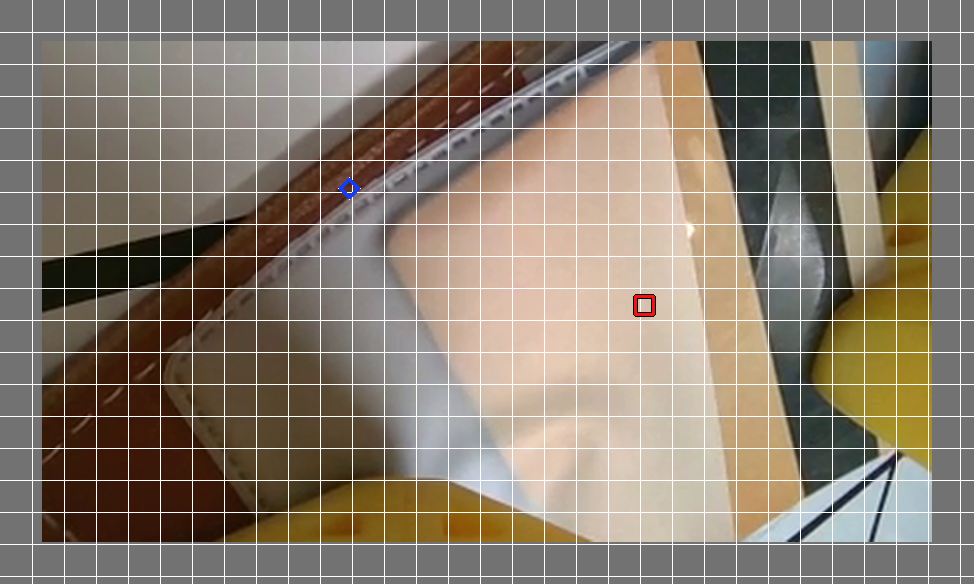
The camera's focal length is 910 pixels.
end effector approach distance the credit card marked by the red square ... 0.6 in
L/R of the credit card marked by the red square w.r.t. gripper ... right
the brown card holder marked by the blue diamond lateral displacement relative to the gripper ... 0.2 in to the left
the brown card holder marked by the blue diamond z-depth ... 3.1 in
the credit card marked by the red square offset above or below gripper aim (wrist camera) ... 0.7 in up
